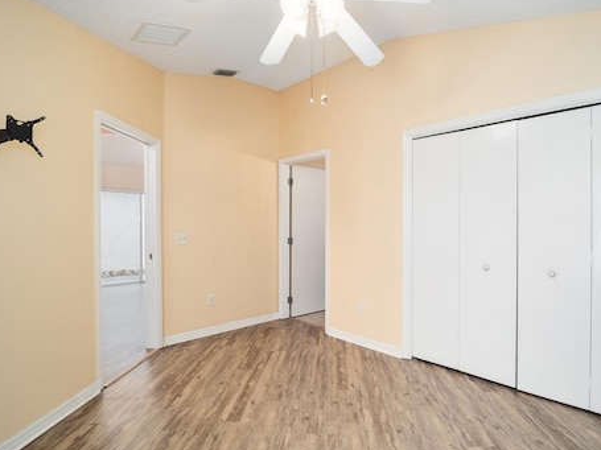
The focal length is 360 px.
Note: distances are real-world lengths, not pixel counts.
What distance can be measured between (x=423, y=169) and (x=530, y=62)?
107 centimetres

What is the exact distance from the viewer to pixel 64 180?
8.24 ft

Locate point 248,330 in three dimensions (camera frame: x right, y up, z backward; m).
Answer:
(-0.55, -1.20, -4.10)

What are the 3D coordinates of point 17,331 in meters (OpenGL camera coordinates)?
(-1.53, -0.59, -2.15)

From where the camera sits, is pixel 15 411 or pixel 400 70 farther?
pixel 400 70

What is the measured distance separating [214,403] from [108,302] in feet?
13.6

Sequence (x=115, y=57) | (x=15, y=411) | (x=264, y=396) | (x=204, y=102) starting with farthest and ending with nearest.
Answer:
1. (x=204, y=102)
2. (x=115, y=57)
3. (x=264, y=396)
4. (x=15, y=411)

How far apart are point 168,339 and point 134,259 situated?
4953mm

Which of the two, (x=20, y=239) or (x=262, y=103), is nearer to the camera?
(x=20, y=239)

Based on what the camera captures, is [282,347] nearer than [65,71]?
No

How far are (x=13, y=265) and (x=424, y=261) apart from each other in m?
2.76

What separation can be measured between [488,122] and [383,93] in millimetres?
1048

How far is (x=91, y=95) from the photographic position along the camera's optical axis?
9.08 feet

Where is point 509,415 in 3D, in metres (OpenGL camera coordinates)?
(1.32, -1.20, -2.09)

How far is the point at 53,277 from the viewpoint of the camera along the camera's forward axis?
2.41m

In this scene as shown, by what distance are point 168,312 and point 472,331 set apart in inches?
113

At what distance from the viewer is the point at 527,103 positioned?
2302 mm

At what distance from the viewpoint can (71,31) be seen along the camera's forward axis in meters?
2.60

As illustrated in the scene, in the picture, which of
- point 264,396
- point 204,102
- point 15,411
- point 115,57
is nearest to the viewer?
point 15,411

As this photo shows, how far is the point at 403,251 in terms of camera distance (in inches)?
121

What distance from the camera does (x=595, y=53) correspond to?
2006 mm

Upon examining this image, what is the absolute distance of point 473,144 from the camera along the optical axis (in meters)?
2.64

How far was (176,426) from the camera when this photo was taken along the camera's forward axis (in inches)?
86.2
